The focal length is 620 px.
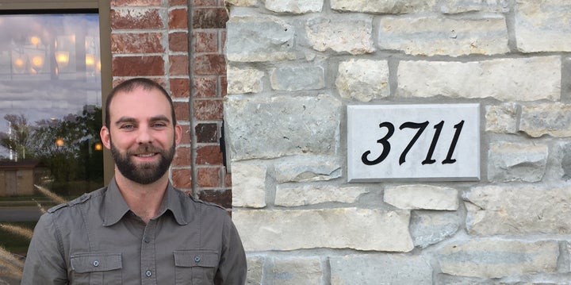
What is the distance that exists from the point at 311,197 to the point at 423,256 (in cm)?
50

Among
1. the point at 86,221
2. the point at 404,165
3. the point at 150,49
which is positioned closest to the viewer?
the point at 86,221

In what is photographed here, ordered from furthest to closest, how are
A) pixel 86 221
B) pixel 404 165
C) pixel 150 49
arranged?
pixel 150 49, pixel 404 165, pixel 86 221

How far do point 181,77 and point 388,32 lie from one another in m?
1.14

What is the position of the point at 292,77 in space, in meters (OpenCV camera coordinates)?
(0.03, -0.26, 2.45)

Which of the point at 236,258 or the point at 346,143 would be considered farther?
the point at 346,143

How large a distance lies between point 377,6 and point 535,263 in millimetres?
1170

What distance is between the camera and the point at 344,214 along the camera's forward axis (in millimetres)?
2438

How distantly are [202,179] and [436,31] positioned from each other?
1.38 m

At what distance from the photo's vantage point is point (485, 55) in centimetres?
243

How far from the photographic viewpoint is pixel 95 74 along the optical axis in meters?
3.45

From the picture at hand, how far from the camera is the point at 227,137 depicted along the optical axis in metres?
2.56

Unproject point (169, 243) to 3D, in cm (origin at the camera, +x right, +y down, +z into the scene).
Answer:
(-34, 29, 183)

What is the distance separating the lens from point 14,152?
11.5 ft

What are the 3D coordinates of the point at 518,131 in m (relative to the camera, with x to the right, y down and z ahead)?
(0.90, -0.04, 2.43)

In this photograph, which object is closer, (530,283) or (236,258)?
(236,258)

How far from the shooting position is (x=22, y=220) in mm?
3492

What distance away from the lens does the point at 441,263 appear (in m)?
2.45

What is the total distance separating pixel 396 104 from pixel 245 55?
62cm

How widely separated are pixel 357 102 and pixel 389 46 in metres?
0.25

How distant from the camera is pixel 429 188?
244cm

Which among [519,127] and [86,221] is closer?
[86,221]

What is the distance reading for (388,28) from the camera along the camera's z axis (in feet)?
7.98
